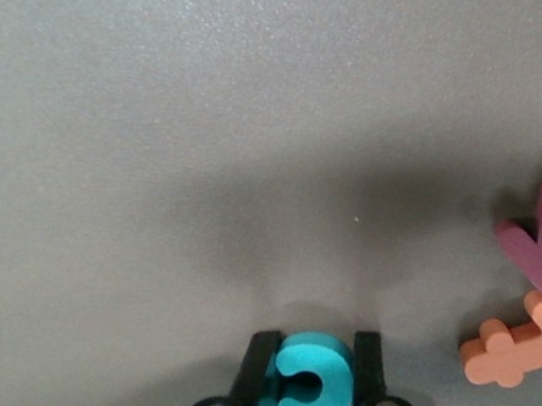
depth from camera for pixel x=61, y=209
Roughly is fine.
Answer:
6 in
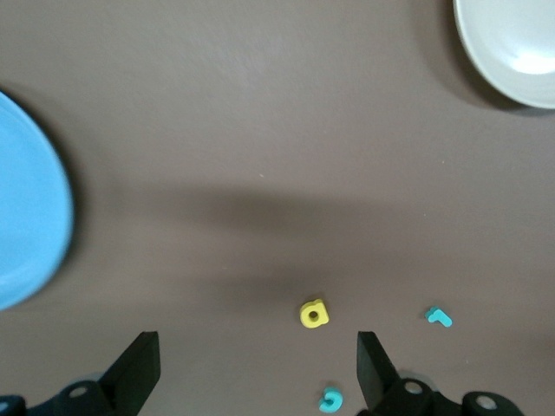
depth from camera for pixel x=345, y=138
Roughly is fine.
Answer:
12 in
